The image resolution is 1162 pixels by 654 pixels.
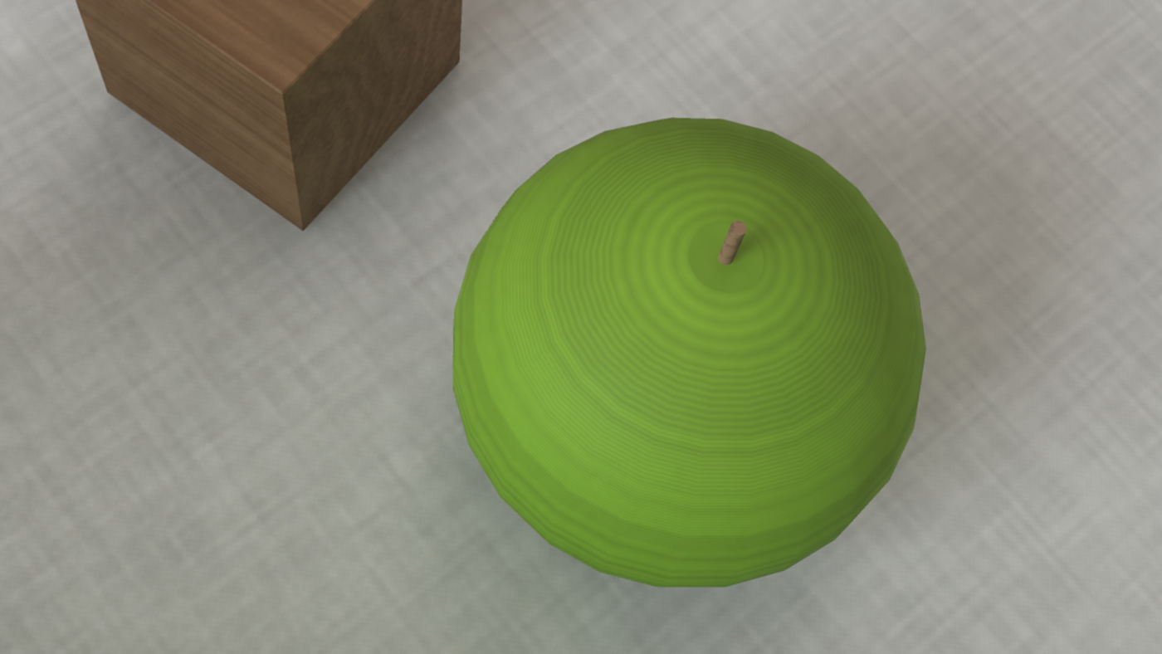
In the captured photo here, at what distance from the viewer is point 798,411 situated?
9.29 inches

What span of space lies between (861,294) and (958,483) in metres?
0.083

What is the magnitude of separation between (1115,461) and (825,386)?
0.109 metres

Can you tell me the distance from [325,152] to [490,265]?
6.5 cm

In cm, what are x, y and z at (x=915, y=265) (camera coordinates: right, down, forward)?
(7.3, -1.3, 33.0)

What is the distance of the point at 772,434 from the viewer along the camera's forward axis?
23.5 centimetres

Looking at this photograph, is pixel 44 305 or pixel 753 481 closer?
pixel 753 481

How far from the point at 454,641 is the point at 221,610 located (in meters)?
0.044

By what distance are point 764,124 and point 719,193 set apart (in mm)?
101

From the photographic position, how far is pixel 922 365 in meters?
0.259

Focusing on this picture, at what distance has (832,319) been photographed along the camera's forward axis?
0.239 m

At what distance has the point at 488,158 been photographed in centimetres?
33.0

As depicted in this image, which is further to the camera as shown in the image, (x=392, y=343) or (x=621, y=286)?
(x=392, y=343)

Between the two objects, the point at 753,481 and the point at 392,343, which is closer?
the point at 753,481

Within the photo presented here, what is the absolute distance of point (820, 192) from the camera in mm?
251

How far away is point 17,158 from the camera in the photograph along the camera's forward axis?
31.8 cm

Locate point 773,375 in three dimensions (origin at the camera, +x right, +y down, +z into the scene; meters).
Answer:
(0.030, 0.008, 0.234)

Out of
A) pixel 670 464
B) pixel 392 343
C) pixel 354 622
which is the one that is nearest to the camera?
pixel 670 464

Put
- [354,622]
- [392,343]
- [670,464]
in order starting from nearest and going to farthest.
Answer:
[670,464]
[354,622]
[392,343]

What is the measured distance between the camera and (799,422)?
0.236 metres

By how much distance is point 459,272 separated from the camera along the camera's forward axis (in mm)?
318

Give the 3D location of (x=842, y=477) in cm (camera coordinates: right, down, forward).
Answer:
(4.2, 2.4, 24.5)
